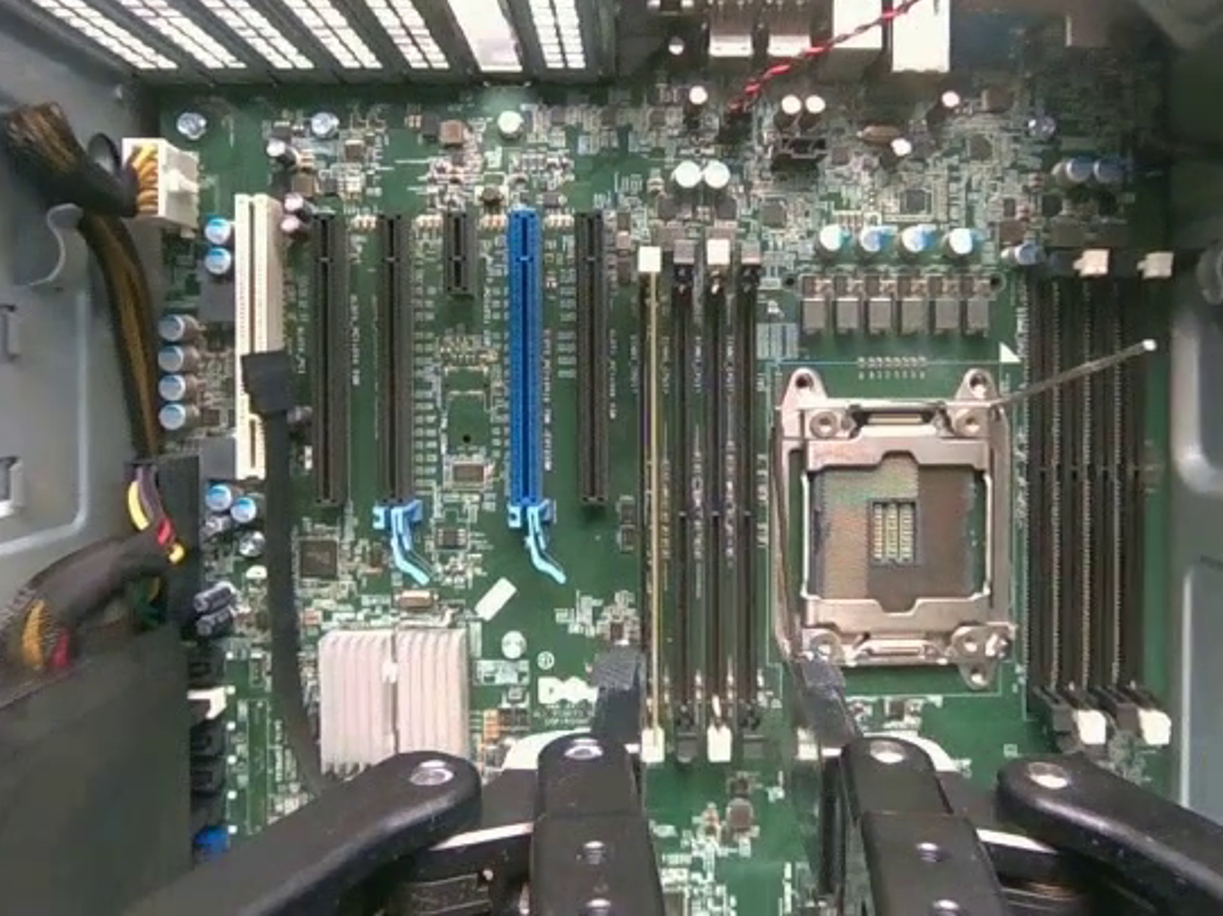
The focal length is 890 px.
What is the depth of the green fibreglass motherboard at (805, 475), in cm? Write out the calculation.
Real span ≈ 28.0 cm
Edge pixels: (302, 519), (1162, 444)
Span in the image = sqrt((1162 - 302)^2 + (519 - 444)^2) = 863 px
Depth = focal length * real span / span in the image = 890 * 28.0 / 863 = 28.9 cm
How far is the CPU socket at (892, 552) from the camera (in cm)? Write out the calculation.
Real span ≈ 8.4 cm
Edge pixels: (892, 401), (892, 666)
Span in the image = 666 - 401 = 265 px
Depth = focal length * real span / span in the image = 890 * 8.4 / 265 = 28.2 cm
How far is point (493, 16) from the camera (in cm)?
23.8
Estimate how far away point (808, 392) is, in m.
0.286
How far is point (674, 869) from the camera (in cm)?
28.7
